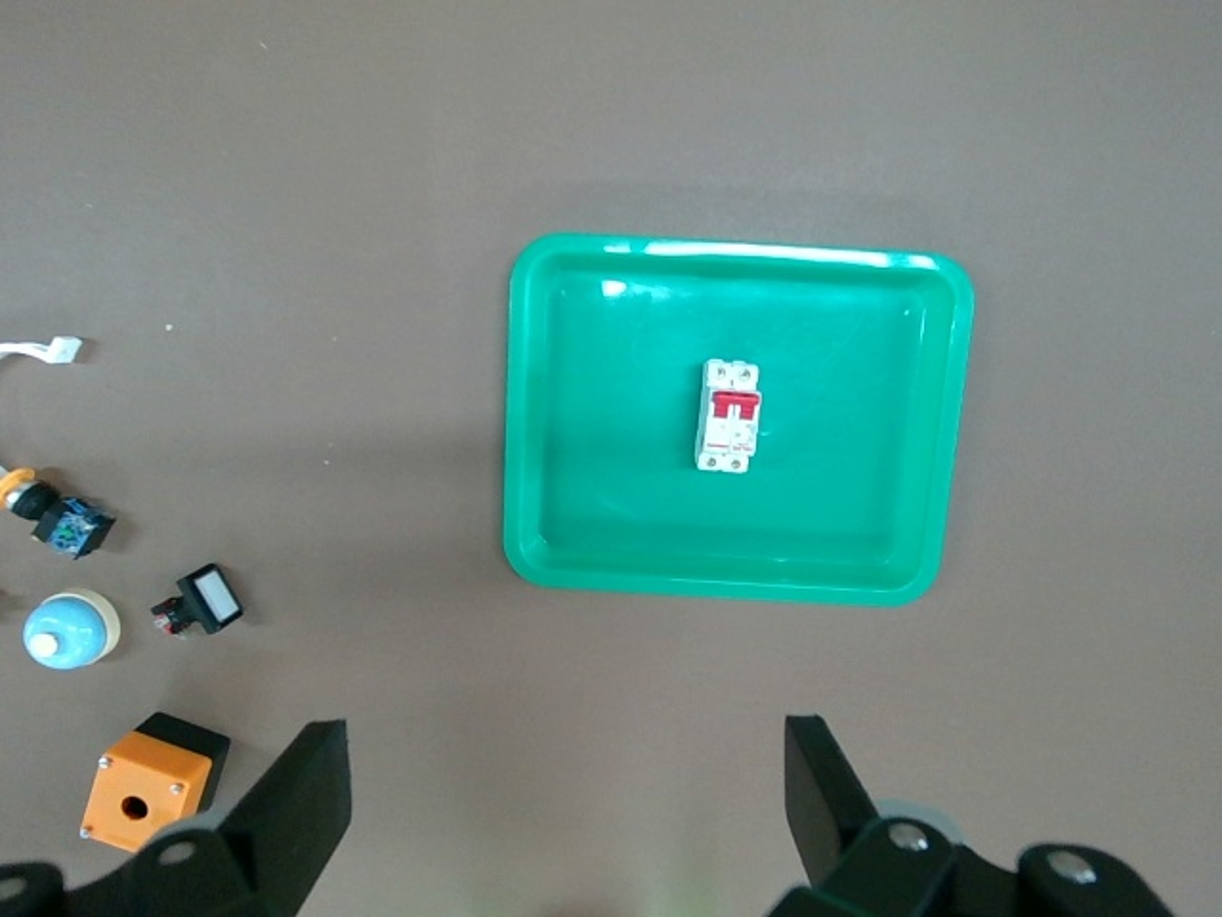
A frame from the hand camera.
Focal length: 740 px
* **breadth of the green tray seen at <854, 335>:** 33.2 cm
